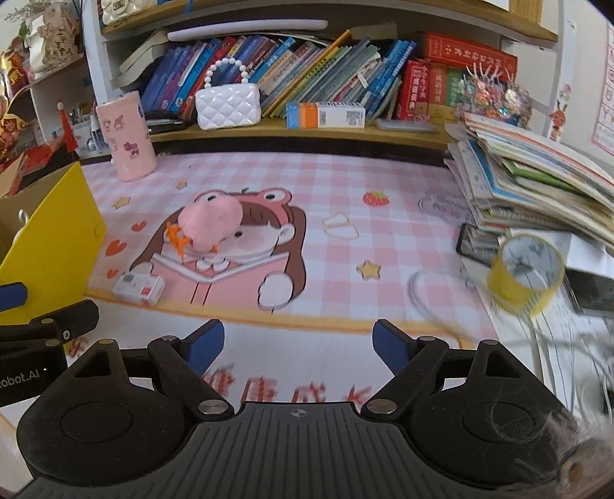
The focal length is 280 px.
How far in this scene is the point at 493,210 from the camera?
29.4 centimetres

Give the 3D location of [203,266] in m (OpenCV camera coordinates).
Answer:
(-0.099, 0.013, 0.295)

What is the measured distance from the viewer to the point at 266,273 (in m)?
0.286

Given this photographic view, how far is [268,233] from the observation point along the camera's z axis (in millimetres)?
332

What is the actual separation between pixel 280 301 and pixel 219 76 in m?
0.467

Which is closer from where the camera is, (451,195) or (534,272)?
(534,272)

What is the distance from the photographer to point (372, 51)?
41.9cm

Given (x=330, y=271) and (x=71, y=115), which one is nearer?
(x=330, y=271)

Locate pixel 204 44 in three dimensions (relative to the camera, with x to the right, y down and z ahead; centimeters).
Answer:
(-18.8, -42.5, 44.4)

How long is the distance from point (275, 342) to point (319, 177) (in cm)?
28.2

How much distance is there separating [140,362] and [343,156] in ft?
1.564

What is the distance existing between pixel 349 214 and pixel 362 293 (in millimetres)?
127

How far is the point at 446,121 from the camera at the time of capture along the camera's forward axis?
0.515m

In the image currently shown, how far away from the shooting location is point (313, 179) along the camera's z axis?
42.1cm

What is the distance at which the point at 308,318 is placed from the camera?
0.807 ft

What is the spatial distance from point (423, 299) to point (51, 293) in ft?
1.193

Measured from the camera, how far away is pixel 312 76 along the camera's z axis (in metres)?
0.471

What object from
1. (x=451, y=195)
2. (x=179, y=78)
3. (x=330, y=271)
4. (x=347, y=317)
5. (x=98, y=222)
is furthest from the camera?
(x=179, y=78)

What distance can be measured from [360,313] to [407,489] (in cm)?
21.8

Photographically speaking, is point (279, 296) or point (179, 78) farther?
point (179, 78)

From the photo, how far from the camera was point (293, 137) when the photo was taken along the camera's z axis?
21.03 inches

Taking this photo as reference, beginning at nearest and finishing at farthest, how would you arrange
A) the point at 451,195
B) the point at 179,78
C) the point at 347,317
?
the point at 347,317, the point at 451,195, the point at 179,78

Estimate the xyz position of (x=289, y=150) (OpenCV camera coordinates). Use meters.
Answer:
(-0.014, -0.200, 0.527)
